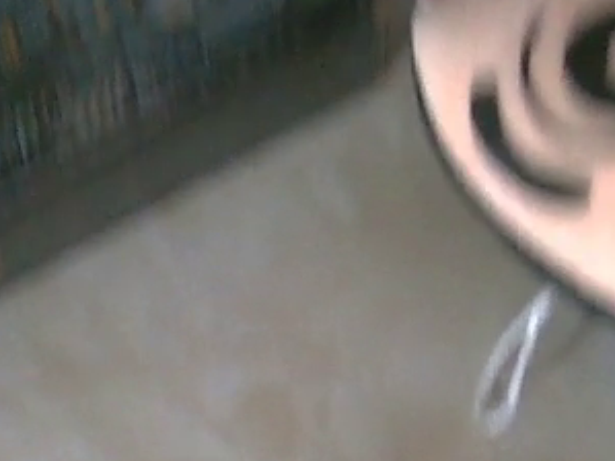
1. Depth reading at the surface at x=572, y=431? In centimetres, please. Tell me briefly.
About 22.7 cm.
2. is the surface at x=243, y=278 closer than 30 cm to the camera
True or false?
true
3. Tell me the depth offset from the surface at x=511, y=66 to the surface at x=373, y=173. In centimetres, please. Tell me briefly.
Roughly 7.7 cm farther from the camera.
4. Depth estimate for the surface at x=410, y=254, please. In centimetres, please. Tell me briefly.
23.4 cm, roughly.
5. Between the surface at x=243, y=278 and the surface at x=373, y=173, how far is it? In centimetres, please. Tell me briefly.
Approximately 4.8 cm.
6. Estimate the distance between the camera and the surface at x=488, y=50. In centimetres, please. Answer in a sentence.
I'd estimate 16.2 cm.
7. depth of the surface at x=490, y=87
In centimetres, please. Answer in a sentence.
It's about 16.1 cm away.
